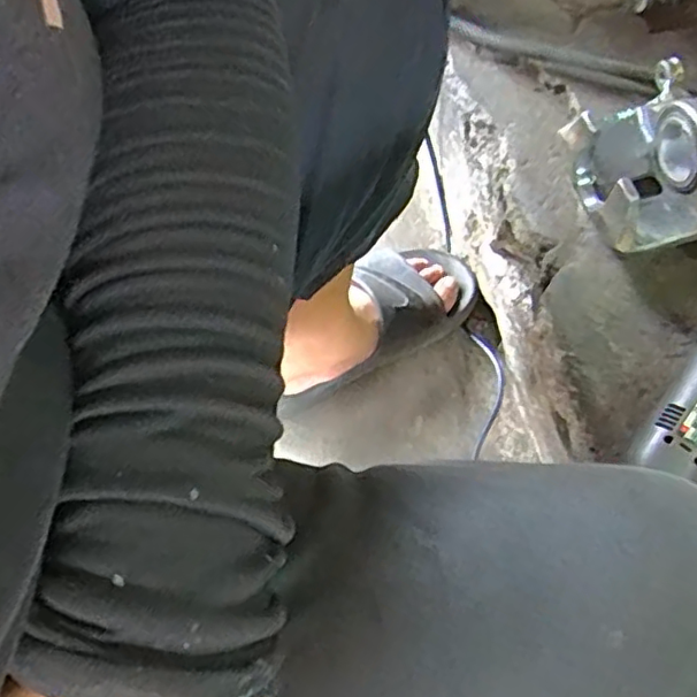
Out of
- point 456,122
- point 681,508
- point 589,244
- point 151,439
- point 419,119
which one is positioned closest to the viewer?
point 151,439

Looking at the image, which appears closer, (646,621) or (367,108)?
(646,621)

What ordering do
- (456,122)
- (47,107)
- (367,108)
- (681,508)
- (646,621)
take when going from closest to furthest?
(47,107), (646,621), (681,508), (367,108), (456,122)

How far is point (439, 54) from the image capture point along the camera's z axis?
43.4cm

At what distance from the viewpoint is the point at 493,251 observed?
0.68 m

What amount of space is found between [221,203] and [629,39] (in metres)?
0.57

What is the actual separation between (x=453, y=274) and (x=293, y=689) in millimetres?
598

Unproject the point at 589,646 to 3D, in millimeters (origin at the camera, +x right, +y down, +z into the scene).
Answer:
(72, 90, 205)

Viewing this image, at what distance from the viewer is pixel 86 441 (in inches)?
7.25

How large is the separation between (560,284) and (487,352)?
8.39 inches

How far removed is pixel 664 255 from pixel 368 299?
0.946 ft

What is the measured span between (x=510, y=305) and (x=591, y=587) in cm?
48.7

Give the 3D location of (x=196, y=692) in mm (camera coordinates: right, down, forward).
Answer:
(-36, 82, 168)

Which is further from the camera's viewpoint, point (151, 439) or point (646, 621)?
point (646, 621)

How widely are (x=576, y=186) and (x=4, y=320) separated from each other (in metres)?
0.48

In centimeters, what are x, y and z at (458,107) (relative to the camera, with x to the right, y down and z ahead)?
(10.2, -22.2, 65.0)

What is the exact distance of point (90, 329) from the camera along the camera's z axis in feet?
0.66

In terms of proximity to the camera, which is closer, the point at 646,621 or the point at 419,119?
the point at 646,621

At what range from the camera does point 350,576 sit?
0.746 feet

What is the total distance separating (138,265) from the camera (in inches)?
7.80

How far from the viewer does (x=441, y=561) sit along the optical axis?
0.749 ft

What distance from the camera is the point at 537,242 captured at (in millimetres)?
567

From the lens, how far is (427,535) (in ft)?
0.78
